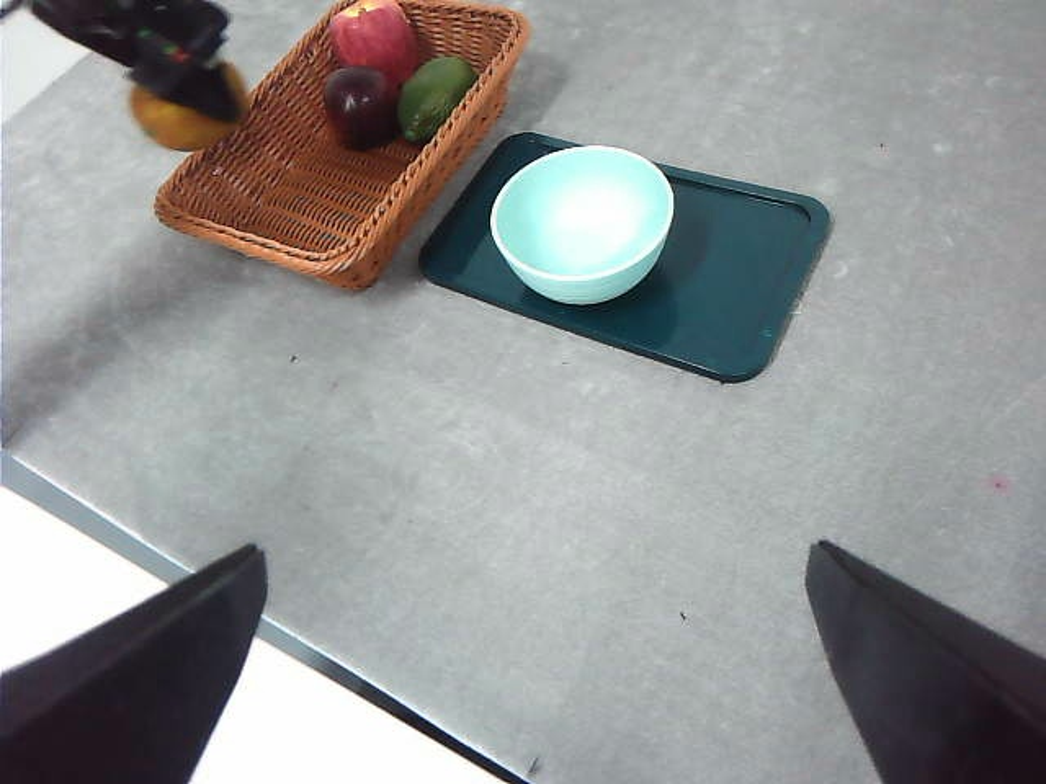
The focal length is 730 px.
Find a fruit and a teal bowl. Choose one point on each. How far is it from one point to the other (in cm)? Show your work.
Fruit: pixel (442, 82), depth ≈ 57.5 cm
Teal bowl: pixel (582, 216), depth ≈ 53.0 cm
Offset in the image plane ≈ 15.6 cm
Depth offset = 57.5 - 53.0 = 4.5 cm
Distance = √(offset in the image plane² + depth offset²) = √(15.6² + 4.5²) = 16.2 cm
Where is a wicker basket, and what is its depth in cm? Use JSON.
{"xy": [278, 195], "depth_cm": 61.2}
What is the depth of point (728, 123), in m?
0.59
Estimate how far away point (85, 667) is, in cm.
8.3
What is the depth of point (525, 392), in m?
0.48
